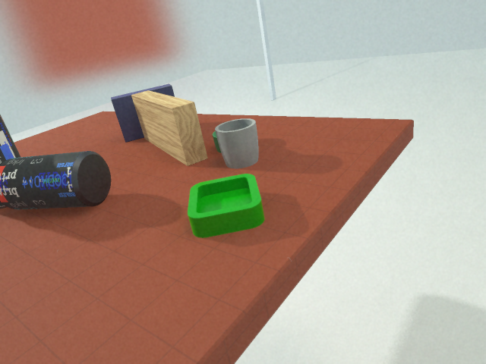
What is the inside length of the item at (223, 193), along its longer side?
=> 6.0cm.
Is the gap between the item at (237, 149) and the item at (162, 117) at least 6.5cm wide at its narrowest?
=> No.
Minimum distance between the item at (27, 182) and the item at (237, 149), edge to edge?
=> 14.1cm.
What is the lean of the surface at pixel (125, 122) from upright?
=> 0°.
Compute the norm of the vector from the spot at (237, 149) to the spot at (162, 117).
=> 14.2cm.
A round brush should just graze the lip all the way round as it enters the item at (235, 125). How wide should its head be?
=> 4.5cm.
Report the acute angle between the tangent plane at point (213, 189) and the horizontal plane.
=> 90°.
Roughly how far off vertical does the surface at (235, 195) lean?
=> 90°.
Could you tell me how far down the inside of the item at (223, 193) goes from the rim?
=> 1.3cm.
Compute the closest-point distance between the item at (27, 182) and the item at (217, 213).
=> 12.7cm.
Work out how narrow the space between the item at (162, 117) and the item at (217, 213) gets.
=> 11.5cm.
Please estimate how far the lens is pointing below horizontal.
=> 25°.
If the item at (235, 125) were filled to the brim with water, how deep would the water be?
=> 4.4cm.
